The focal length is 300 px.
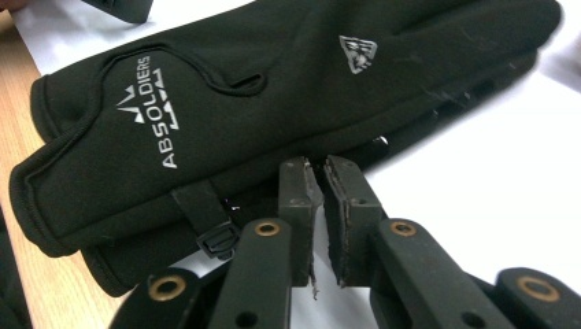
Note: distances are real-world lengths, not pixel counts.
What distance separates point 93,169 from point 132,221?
0.069 feet

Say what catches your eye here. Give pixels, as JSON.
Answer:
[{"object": "black gloves", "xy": [274, 88]}]

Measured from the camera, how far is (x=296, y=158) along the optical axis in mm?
97

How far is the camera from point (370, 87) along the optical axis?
105mm

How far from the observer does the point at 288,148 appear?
3.85 inches

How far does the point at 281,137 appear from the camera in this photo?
95 mm

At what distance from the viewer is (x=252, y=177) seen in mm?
95

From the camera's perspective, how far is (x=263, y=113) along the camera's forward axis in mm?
93

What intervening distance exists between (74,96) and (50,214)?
0.044 metres

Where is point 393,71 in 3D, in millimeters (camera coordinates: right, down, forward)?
(37, -33, 107)

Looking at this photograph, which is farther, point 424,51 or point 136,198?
point 424,51

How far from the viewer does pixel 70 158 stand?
8.9 cm

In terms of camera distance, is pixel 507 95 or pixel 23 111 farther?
pixel 23 111

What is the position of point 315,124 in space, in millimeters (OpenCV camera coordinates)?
(8, -13, 98)

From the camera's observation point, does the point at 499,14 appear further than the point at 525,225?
Yes

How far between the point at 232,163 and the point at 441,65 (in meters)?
0.085

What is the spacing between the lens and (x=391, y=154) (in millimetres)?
107

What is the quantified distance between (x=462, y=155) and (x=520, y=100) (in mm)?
38
